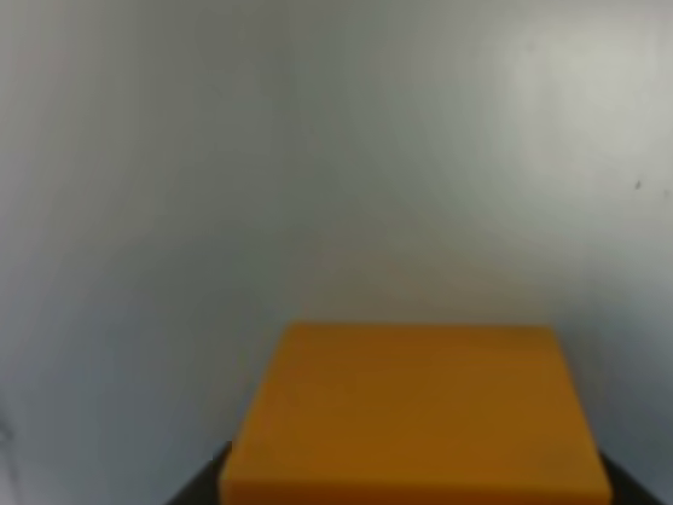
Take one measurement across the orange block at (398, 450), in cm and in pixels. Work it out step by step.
Real size ≈ 3.9 cm
Edge pixels: (232, 450), (596, 450)
Apparent size = 596 - 232 = 364 px
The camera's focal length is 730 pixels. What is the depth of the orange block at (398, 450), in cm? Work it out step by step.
Depth = focal length · real size / apparent size = 730 · 3.9 / 364 = 7.8 cm
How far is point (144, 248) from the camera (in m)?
0.11
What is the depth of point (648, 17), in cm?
9.3
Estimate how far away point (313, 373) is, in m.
0.10
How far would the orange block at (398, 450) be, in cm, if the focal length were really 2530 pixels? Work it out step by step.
Depth = focal length · real size / apparent size = 2530 · 3.9 / 364 = 27.1 cm
